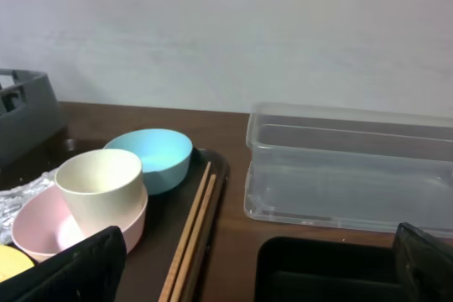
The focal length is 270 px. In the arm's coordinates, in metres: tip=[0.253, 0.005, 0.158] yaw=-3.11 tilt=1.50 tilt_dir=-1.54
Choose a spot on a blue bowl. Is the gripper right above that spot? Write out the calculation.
Blue bowl: pixel (156, 155)
Going straight down, the gripper lands: below the picture
Gap right in the picture ~ -0.151 m
Gap up in the picture ~ 0.301 m
Picture right, in the arm's axes = (cos(yaw), sin(yaw)) = (cos(-3.11), sin(-3.11)) = (-1.000, -0.032)
Picture up, in the arm's axes = (-sin(yaw), cos(yaw)) = (0.032, -1.000)
Move = gap right * picture right + gap up * picture up = -0.151 * (-1.000, -0.032) + 0.301 * (0.032, -1.000) = (0.161, -0.296) m
Goal = tip + move = (0.253, 0.005) + (0.161, -0.296) = (0.414, -0.291) m
Length of the move = sqrt(0.161**2 + (-0.296)**2) = 0.337 m
Lined up (within 0.02 m)? 0.337 >= 0.02, so no
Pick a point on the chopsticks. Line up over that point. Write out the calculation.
Chopsticks: pixel (198, 221)
Going straight down, the gripper lands: below the picture
Gap right in the picture ~ -0.062 m
Gap up in the picture ~ 0.171 m
Picture right, in the arm's axes = (cos(yaw), sin(yaw)) = (cos(-3.11), sin(-3.11)) = (-1.000, -0.032)
Picture up, in the arm's axes = (-sin(yaw), cos(yaw)) = (0.032, -1.000)
Move = gap right * picture right + gap up * picture up = -0.062 * (-1.000, -0.032) + 0.171 * (0.032, -1.000) = (0.067, -0.169) m
Goal = tip + move = (0.253, 0.005) + (0.067, -0.169) = (0.320, -0.164) m
Length of the move = sqrt(0.067**2 + (-0.169)**2) = 0.182 m
Lined up to begin with (within 0.02 m)? 0.182 >= 0.02, so no
